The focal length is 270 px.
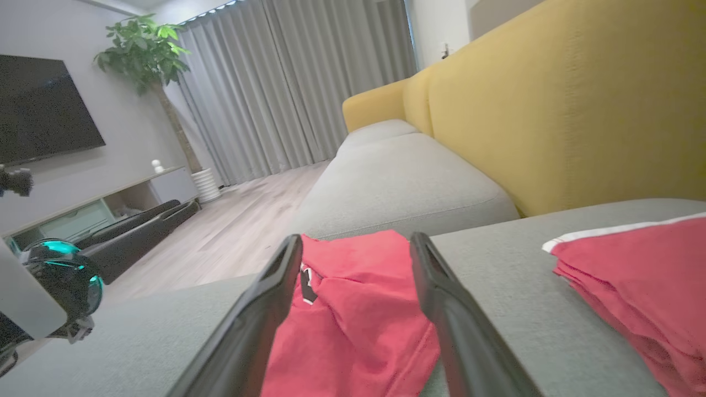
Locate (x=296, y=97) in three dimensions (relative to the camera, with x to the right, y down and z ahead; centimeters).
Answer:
(-71.5, -154.7, 336.8)

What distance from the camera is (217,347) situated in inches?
2.47

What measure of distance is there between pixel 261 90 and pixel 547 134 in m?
3.564

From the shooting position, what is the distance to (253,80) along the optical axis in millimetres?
3321

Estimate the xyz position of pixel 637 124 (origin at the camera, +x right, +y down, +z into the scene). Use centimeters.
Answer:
(44.4, -15.2, 40.4)

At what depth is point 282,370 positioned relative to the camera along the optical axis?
0.206 m

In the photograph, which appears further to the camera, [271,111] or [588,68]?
[271,111]

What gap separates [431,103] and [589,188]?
3.458 feet

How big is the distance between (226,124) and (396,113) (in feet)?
7.511

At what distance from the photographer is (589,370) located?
0.173 m

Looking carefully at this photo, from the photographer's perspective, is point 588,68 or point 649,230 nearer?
point 649,230

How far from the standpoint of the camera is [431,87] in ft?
4.305

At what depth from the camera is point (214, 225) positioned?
2.190 metres

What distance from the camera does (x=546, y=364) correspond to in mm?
183

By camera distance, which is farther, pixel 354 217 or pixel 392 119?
pixel 392 119

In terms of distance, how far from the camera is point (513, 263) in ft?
0.953

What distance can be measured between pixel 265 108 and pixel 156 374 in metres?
3.665

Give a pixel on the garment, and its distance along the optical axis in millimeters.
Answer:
(353, 325), 205 millimeters
